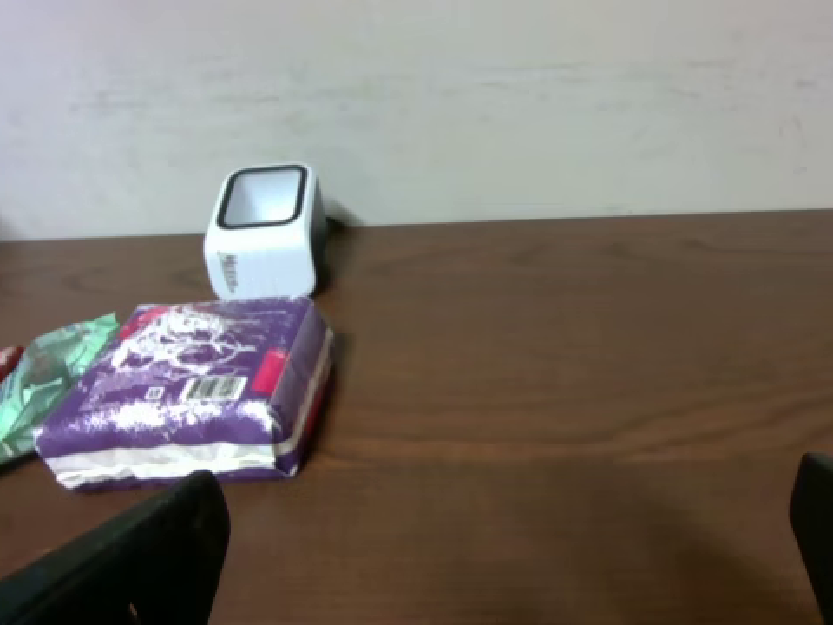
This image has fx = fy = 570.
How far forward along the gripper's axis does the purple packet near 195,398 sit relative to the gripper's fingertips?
Looks like 6.9 inches.
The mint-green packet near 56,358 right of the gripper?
No
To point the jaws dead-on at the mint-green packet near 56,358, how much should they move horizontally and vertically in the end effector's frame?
It's 11.2 inches to the left and 4.2 inches down in the gripper's frame.
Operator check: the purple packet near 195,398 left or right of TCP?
Left!
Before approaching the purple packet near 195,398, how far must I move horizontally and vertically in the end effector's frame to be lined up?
To line the gripper up with the purple packet near 195,398 in its own frame, it should move 6.3 inches to the left and 3.7 inches down.
